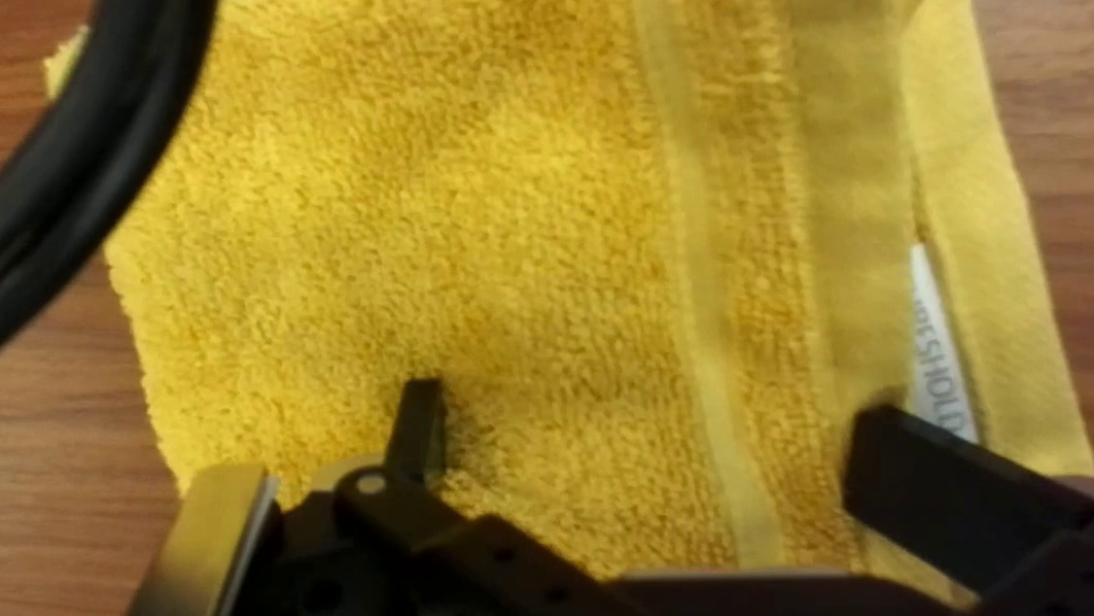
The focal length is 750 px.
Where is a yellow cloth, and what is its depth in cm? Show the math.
Position in the image: (557, 176)
Edge pixels: (111, 267), (1039, 267)
Size in pixels = 1039 - 111 = 928 px
Real size ≈ 19.0 cm
Depth = focal length × real size / size in pixels = 750 × 19.0 / 928 = 15.4 cm
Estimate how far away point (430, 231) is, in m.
0.152
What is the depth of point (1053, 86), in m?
0.140
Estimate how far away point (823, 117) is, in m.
0.137
